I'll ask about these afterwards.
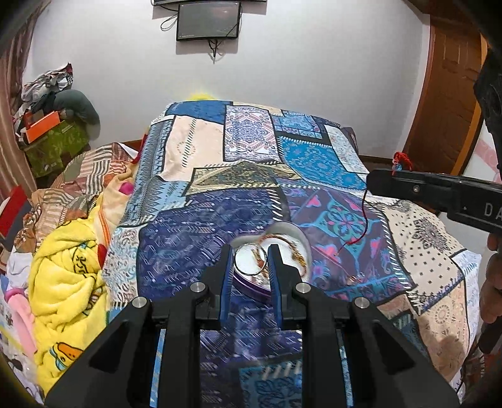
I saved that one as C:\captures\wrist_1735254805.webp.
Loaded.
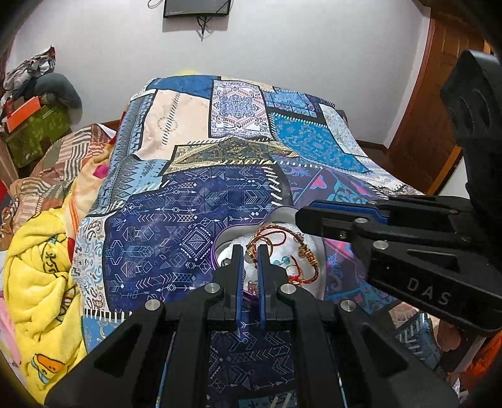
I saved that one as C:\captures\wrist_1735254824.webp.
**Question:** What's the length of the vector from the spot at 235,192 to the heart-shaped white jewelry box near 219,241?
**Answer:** 3 inches

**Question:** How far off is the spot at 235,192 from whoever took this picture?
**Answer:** 8 inches

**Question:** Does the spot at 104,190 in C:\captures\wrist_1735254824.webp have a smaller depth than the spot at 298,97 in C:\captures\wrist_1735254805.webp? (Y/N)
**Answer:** Y

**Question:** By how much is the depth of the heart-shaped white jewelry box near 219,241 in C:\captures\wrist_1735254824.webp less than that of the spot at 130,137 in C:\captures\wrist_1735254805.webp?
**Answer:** 44 inches

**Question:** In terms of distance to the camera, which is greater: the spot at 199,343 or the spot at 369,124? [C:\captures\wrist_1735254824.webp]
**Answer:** the spot at 369,124

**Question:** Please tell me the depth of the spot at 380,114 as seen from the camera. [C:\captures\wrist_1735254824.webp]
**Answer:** 60 inches

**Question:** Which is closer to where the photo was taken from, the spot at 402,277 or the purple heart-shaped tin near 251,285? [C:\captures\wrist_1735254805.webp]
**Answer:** the purple heart-shaped tin near 251,285

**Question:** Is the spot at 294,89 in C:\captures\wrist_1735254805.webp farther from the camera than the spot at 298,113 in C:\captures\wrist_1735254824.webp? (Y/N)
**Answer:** Y

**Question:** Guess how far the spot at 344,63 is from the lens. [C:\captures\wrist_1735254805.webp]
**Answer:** 43 inches

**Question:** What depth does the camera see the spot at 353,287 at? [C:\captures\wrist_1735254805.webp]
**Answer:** 9 inches

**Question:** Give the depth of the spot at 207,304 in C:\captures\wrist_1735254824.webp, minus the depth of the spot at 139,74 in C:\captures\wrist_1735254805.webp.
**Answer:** -35 inches

